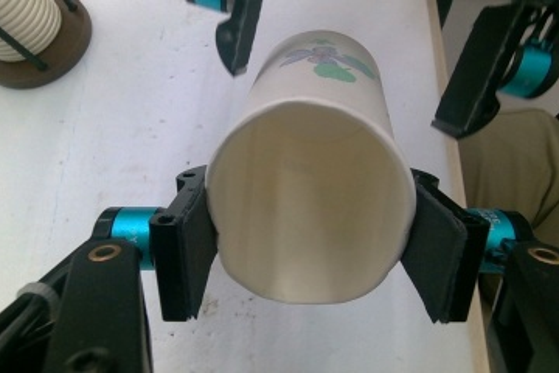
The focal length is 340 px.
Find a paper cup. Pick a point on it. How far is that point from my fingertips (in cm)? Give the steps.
Where the fingertips would meet: at (302, 208), depth ≈ 11.4 cm
Paper cup: at (311, 187), depth ≈ 11.6 cm
Forward = object depth − fingertip depth = 11.6 − 11.4 = 0.2 cm
Right of the fingertips ≈ 0.3 cm
Down from the fingertips ≈ -0.7 cm
Total distance = √(forward² + right² + down²) = √(0.2² + 0.3² + (-0.7)²) = 0.8 cm
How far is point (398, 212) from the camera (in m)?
0.09
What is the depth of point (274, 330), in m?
0.23
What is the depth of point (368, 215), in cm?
9.7
